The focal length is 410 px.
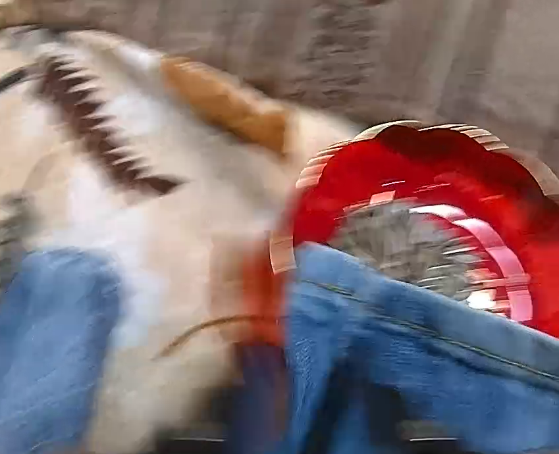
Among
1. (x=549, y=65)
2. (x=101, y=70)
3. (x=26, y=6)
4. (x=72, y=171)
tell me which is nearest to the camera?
(x=549, y=65)

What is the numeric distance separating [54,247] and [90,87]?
0.158 metres

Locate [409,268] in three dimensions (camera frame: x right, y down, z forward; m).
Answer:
(0.081, 0.025, 0.241)

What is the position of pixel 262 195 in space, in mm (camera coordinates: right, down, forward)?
(-11, -20, 256)

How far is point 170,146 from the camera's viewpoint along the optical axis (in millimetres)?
287

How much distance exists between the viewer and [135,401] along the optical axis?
20.1 centimetres

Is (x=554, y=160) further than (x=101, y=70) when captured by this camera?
No

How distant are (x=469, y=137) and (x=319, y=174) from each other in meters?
0.111

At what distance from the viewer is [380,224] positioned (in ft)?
0.832

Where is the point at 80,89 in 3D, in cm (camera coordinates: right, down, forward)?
(-18.0, -12.5, 31.9)

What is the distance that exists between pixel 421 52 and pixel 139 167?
0.219 metres

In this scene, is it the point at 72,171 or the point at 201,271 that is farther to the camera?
the point at 72,171

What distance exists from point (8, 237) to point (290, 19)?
267 millimetres

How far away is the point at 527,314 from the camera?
227mm

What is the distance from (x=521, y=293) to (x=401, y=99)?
0.533 feet

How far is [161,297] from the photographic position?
23.3 centimetres

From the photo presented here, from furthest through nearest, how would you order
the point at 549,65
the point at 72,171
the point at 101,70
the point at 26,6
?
the point at 26,6, the point at 101,70, the point at 72,171, the point at 549,65

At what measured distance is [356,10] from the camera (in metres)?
0.267

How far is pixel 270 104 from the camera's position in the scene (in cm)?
27.3

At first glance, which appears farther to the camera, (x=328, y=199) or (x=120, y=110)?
(x=120, y=110)

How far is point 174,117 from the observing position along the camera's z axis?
0.952 ft

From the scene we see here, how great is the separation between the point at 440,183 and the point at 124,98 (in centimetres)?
26.1

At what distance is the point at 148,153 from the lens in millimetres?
286
